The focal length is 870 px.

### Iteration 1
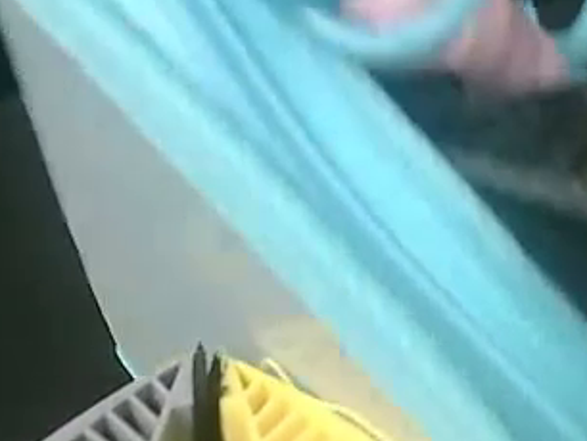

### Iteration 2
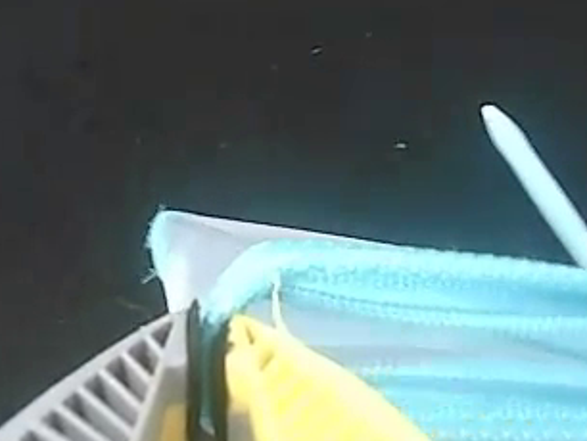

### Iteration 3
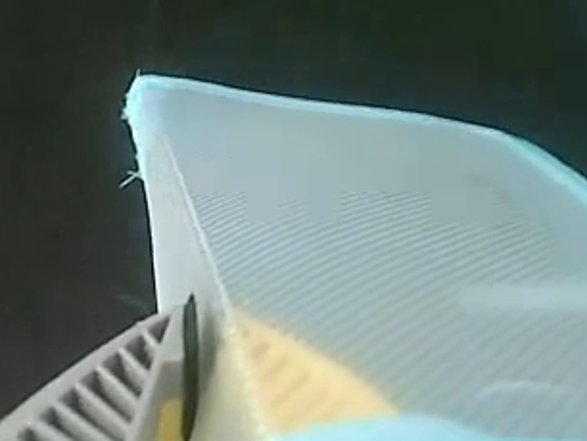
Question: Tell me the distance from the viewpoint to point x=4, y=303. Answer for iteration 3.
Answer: 32.5cm

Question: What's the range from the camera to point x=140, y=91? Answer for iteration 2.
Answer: 37.9cm

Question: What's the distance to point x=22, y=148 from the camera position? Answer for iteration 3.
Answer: 33.6cm

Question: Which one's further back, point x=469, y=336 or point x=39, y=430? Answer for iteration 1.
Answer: Point x=39, y=430

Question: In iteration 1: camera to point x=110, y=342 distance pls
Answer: 37.8cm

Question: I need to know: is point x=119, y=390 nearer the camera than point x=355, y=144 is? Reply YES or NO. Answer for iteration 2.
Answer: YES

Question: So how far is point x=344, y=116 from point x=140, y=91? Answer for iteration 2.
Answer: 9.0cm

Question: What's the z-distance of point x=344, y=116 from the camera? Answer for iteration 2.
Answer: 36.8cm

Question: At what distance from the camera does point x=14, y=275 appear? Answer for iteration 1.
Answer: 41.9cm

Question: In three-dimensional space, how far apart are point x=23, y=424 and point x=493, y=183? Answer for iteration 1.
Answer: 29.8cm

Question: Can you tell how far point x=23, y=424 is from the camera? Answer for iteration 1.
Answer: 35.7cm

